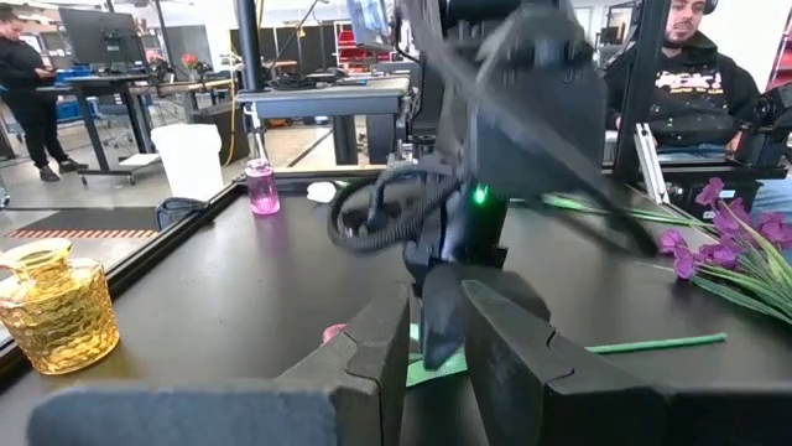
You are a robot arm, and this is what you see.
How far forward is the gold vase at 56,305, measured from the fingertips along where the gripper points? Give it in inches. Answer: 6.6 in along the approach axis.
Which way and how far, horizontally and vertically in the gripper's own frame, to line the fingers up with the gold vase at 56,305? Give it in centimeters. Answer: Go 27.3 cm left and 10.4 cm down.
